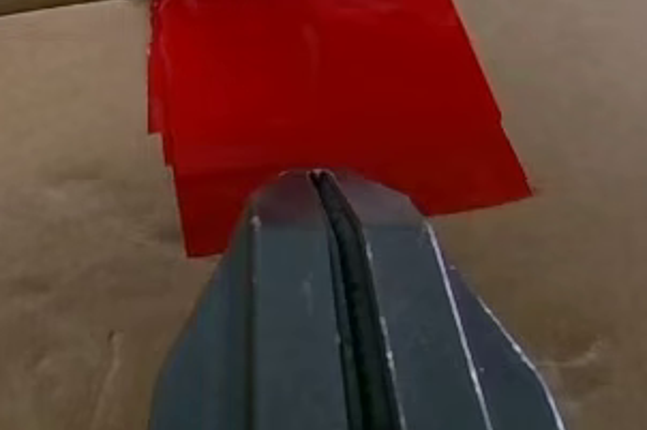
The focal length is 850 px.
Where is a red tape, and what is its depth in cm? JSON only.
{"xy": [307, 50], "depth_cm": 12.7}
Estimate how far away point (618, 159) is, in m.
0.12
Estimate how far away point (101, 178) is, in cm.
11.5
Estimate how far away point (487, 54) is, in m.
0.13
